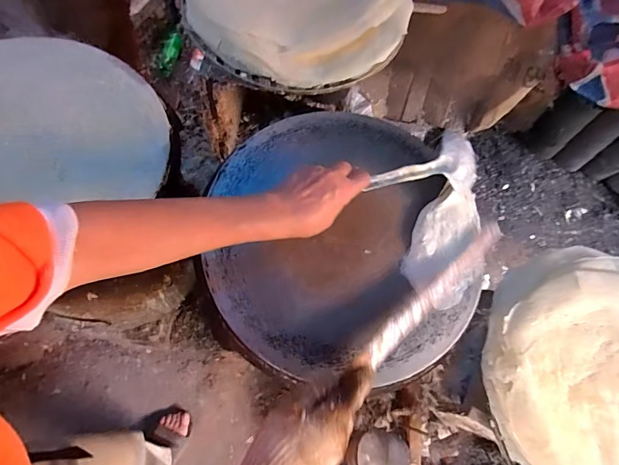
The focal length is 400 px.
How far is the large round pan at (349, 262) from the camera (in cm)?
52.4
